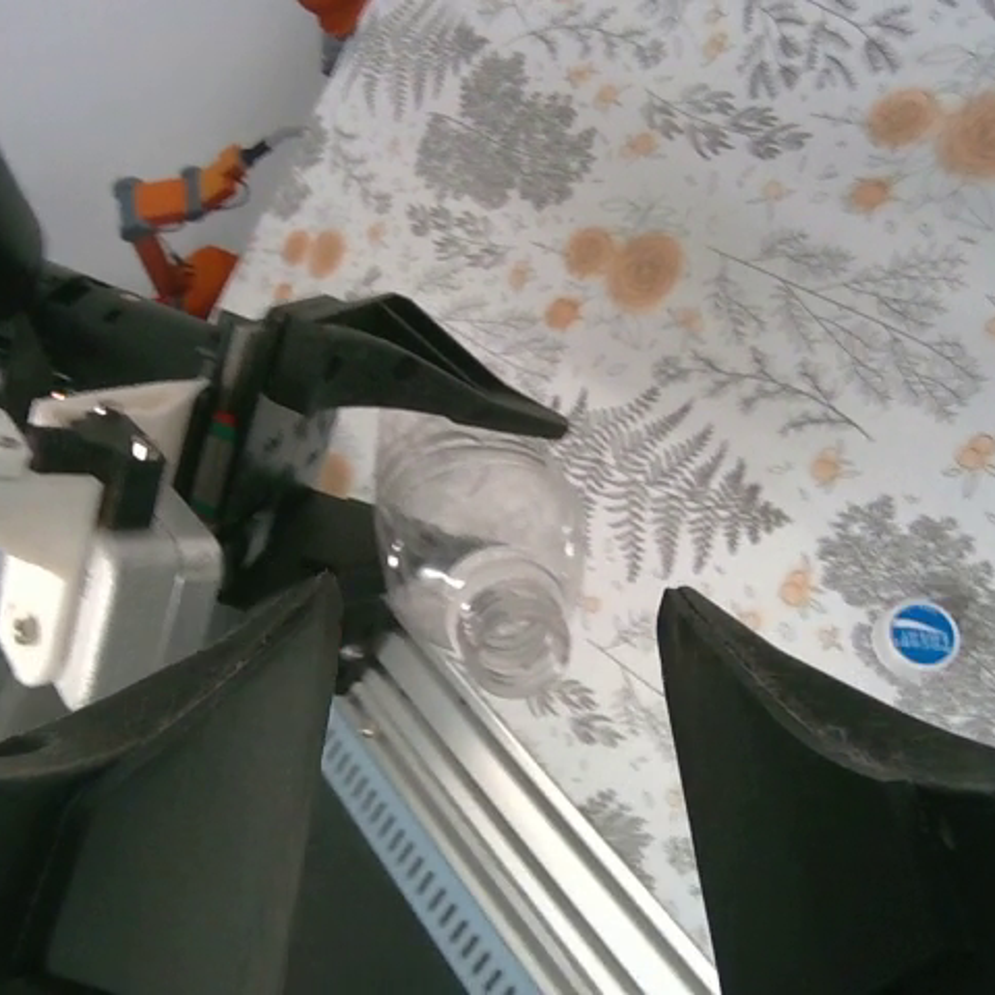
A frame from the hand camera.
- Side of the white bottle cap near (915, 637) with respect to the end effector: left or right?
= right
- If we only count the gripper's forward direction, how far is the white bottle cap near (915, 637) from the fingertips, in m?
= 0.096
